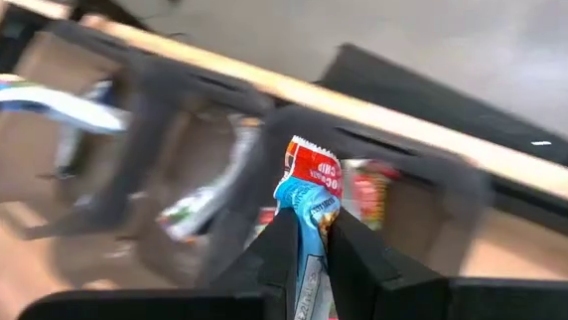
[request] Compared with point (357, 129), is point (113, 239) closer to the camera? Answer yes or no.
[reply] no
[request] what's the real distance point (555, 197) to point (317, 40)
[reply] I get 1203 mm.
[request] So how far away from us is point (200, 125) in this picture?
[reply] Close to 331 mm.
[request] What depth would a depth sensor at the camera report for point (317, 40)?
[reply] Its depth is about 1300 mm.
[request] how about point (374, 262), is it farther than 30 mm from the camera
Answer yes or no.
[reply] yes
